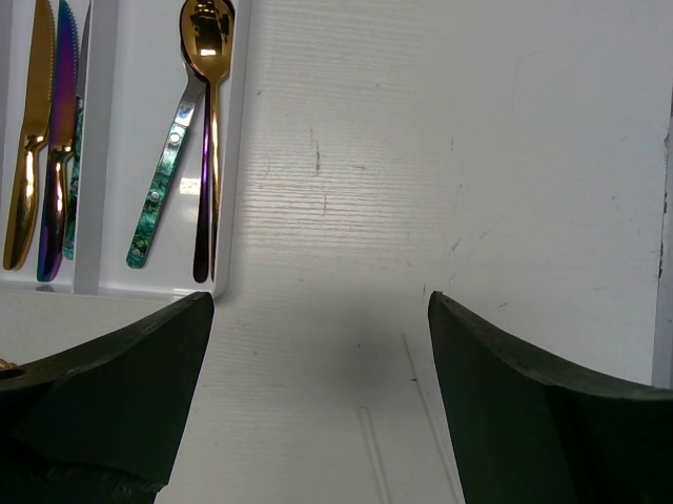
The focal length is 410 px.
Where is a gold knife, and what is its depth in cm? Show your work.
Position in the image: (40, 67)
Edge pixels: (21, 134), (46, 137)
Apparent span = √((46 − 21)² + (137 − 134)²) = 25 px
Physical span ≈ 1.9 cm
Depth = focal length × physical span / apparent span = 410 × 1.9 / 25 = 31.2 cm
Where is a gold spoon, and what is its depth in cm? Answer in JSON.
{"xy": [206, 20], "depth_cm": 28.8}
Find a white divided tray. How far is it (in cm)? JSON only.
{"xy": [137, 76], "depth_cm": 31.4}
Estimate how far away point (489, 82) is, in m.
0.319
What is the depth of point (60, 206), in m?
0.311
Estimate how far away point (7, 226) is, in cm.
31.1
